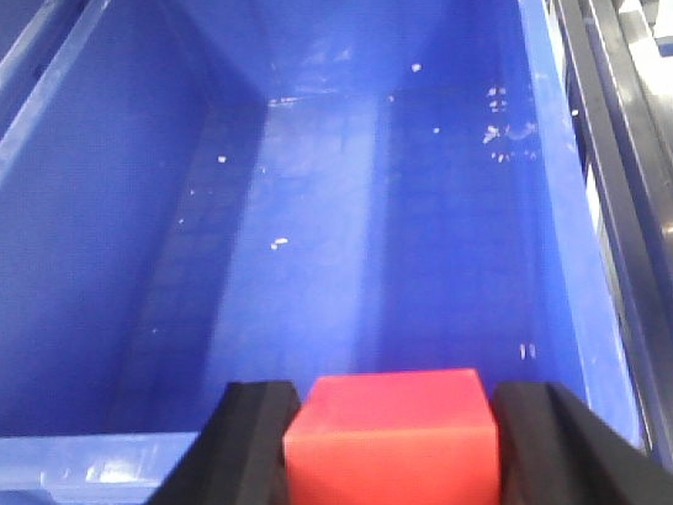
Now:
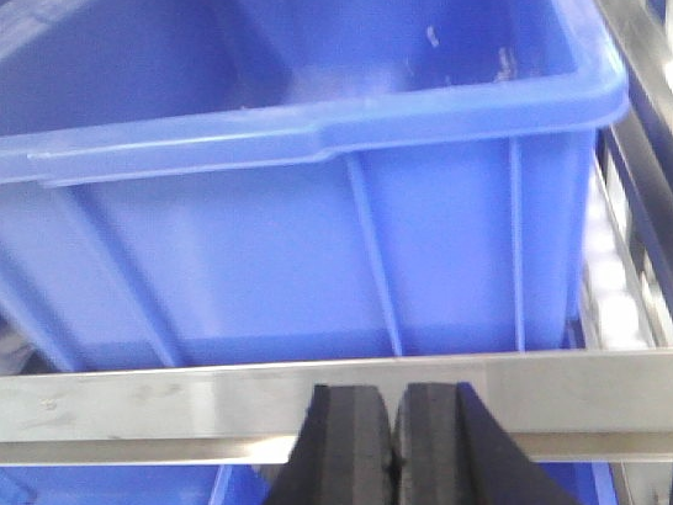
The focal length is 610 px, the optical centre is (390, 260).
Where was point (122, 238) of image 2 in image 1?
hidden
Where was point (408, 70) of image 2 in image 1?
[394, 109]
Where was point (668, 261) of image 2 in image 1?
[656, 394]
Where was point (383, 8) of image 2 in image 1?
[365, 42]
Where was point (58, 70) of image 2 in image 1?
[31, 224]
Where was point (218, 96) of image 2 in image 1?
[193, 146]
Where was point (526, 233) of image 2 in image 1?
hidden
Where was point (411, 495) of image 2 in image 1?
moved
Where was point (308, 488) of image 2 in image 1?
on the gripper
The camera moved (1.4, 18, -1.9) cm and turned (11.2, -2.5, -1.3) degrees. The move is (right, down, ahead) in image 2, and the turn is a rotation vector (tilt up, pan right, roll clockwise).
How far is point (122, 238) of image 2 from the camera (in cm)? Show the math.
In image 1: hidden, so can't triangulate
Depth by eye ≈ 30.7 cm
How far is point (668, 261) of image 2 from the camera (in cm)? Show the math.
In image 1: (656, 394)
Lens distortion: small
Corrected for the turn = (656, 394) rotated by (-11.2, 2.5, 1.3) degrees = (703, 538)
Disparity in y = 538 − 261 = 277 px
Pixels from centre = 538 − 260 = 278 px
Depth = (focal length × move down − pixels from centre × move ahead) / disparity = (610 × 18 − 278 × (-1.9)) / 277 = (10980 − (-528.2)) / 277 = 11508.2 / 277 = 41.5 cm
